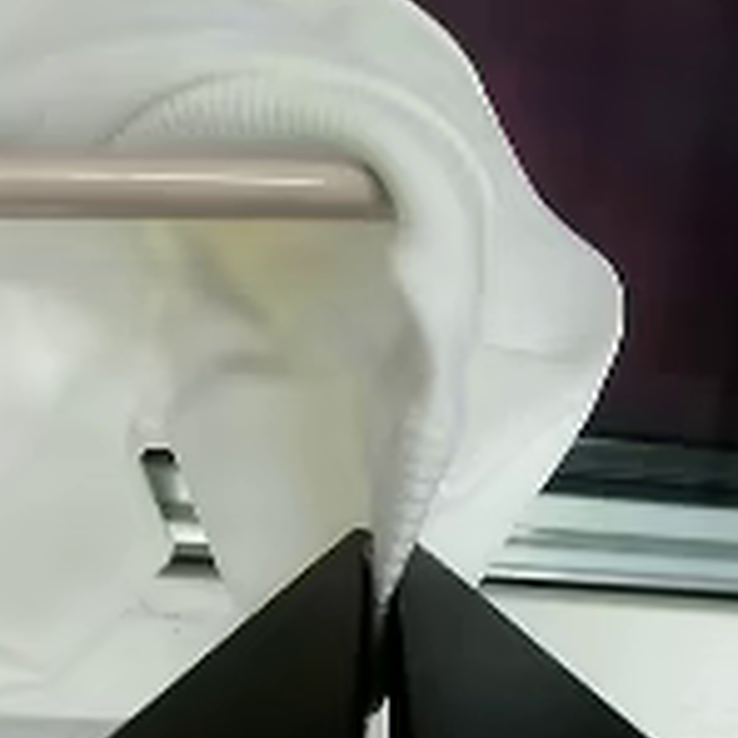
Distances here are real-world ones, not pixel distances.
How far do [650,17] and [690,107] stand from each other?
1.53 inches

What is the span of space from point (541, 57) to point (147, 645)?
285mm

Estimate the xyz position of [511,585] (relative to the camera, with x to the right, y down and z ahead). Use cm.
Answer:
(6.2, 9.4, 49.1)

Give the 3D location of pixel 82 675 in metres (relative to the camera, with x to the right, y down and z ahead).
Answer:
(-0.118, 0.126, 0.465)

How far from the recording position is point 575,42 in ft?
1.50

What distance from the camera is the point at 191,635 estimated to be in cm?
46.8

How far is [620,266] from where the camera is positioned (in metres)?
0.48

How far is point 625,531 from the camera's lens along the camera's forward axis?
49.6cm

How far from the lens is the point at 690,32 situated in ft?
1.52

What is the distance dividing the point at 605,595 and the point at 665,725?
0.07 metres

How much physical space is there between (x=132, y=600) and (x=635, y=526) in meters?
0.22

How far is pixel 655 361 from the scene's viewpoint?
0.48 m

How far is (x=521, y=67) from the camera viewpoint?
0.46m

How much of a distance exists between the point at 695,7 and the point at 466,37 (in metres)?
0.09

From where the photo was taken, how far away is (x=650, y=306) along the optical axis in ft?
1.58

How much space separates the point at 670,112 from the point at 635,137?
0.02 metres

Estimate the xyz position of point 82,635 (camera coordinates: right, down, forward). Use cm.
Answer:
(-11.7, 10.9, 46.2)

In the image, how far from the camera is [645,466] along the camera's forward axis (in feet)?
1.62
